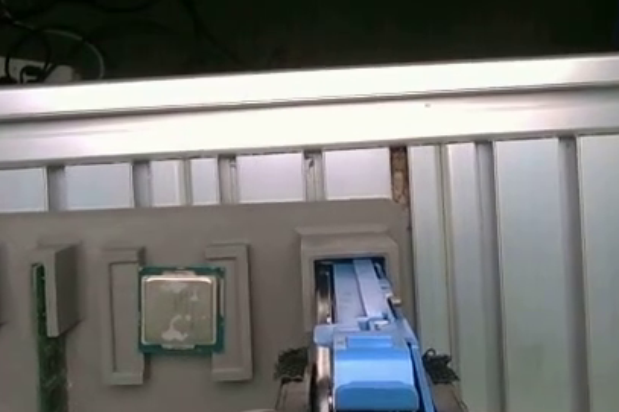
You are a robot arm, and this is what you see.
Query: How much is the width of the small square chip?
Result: 35 millimetres.
